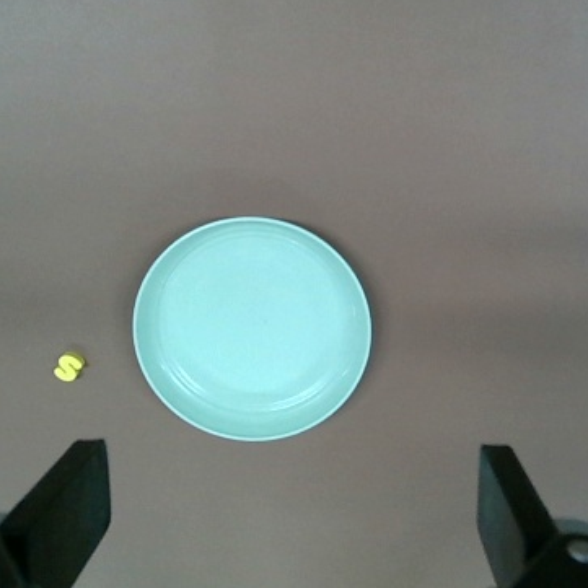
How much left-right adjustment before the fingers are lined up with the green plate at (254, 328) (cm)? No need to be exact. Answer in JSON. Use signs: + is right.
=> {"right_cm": -6}
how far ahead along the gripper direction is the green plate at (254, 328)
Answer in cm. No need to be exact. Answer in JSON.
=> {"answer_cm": 37}
